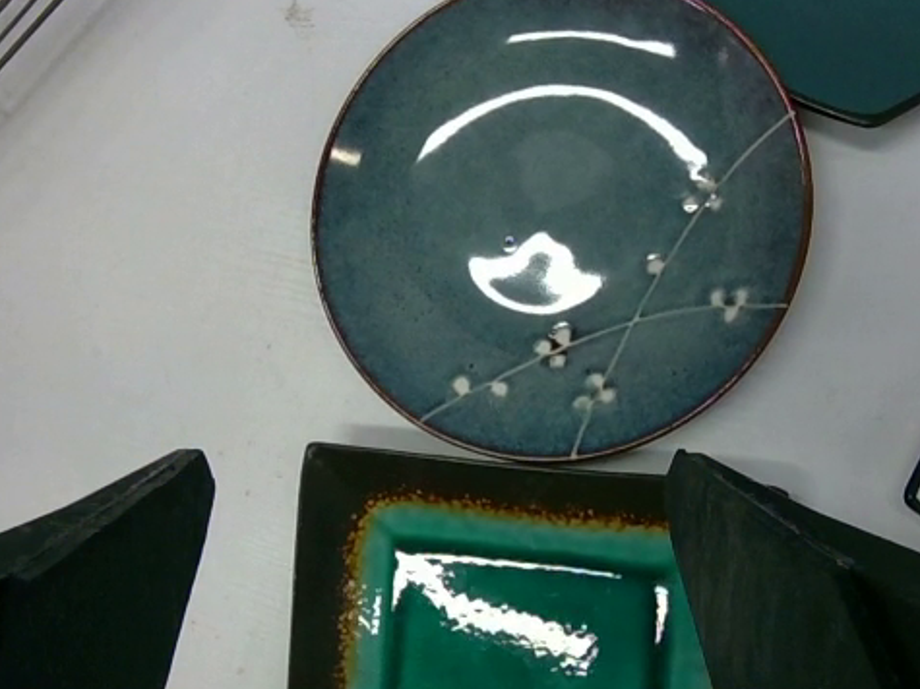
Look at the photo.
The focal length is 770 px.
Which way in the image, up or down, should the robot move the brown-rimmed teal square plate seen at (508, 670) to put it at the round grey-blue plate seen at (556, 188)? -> Up.
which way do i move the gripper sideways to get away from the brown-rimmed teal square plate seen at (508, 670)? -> Left.
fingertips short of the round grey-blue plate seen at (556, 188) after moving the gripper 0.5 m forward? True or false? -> False.
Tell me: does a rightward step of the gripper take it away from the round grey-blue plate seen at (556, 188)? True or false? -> False.
